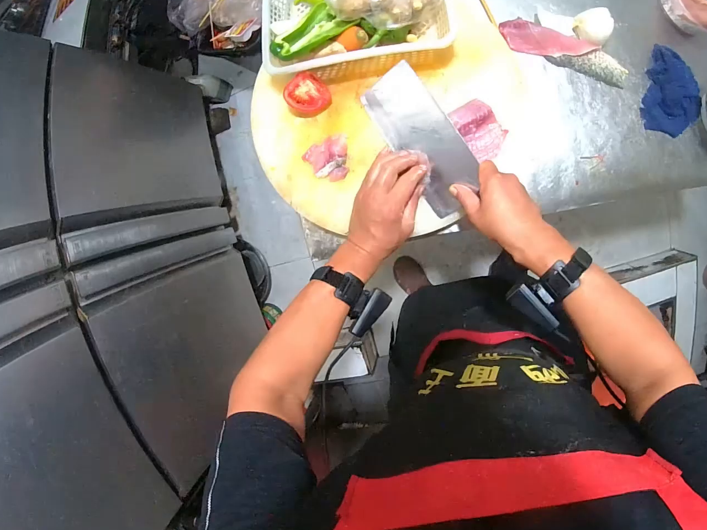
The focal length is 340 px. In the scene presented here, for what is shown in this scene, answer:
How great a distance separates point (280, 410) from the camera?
31.4 cm

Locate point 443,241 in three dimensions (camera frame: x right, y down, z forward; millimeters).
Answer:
(394, -105, 1459)

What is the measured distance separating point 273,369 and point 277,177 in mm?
295

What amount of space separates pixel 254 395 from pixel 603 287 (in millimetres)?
372

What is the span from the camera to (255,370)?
0.328 m

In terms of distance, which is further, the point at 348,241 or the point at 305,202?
the point at 305,202

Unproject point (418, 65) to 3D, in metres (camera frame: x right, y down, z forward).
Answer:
(0.086, -0.295, 0.432)

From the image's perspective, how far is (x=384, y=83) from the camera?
0.419m

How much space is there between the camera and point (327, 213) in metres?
0.499

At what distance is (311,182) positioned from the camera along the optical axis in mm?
495

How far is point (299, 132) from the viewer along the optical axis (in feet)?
1.601

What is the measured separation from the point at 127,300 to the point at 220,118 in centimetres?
98.5

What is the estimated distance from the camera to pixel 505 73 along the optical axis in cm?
41.4

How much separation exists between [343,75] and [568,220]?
3.905ft

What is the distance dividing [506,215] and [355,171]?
0.753ft

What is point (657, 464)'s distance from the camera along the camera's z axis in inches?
5.39

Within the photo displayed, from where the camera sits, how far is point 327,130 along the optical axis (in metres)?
0.483

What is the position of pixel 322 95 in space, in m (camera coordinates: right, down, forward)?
(-0.052, -0.241, 0.442)

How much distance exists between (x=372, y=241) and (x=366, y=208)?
43 millimetres

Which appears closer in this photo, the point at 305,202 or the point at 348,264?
the point at 348,264
